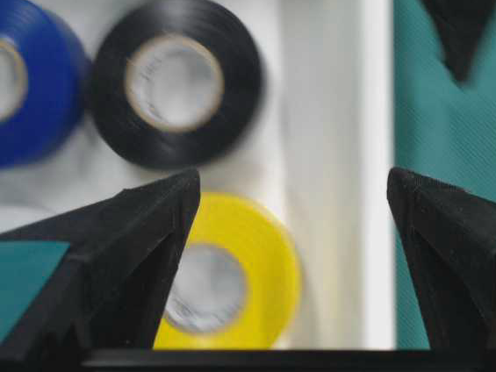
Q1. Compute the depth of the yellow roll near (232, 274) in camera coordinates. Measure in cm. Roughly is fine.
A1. About 23 cm

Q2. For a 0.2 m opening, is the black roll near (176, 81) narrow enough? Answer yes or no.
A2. Yes

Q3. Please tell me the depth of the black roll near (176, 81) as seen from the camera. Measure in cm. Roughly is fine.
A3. About 23 cm

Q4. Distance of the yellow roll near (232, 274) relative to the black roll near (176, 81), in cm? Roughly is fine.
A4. About 8 cm

